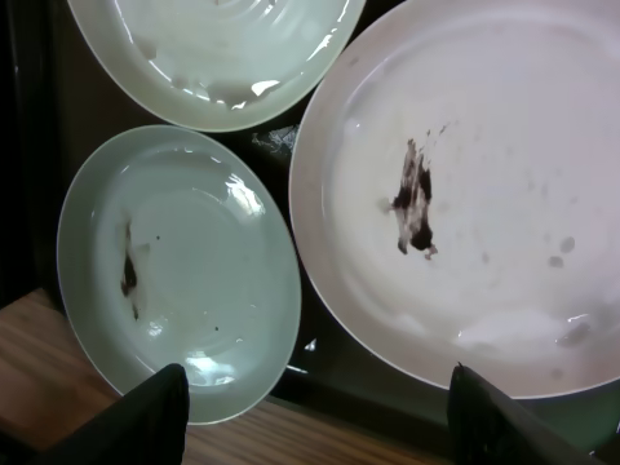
Input: please estimate depth for the spot at pixel (x=266, y=380)
Use inches. Just the number.
Output: 9.5
Input: What is the depth value of the spot at pixel (x=21, y=48), in inches? Just the number.
Output: 11.2
Input: Along the viewing direction, how far away is the spot at pixel (x=332, y=185), in inches? Just the number.
Output: 8.7
Input: Need the camera-distance difference: the spot at pixel (x=150, y=212) minus the spot at pixel (x=336, y=84). Use inches. Just the number.
Output: 3.2
Input: Is the spot at pixel (x=78, y=261) farther from the camera than the spot at pixel (x=513, y=328)? Return a boolean.
Output: true
Input: From the spot at pixel (x=21, y=48), how far is the spot at pixel (x=513, y=328), in inches? Just the number.
Output: 13.9
Input: Determine the distance from the spot at pixel (x=150, y=212) to the spot at pixel (x=336, y=84). Use inches. Just the number.
Output: 6.0
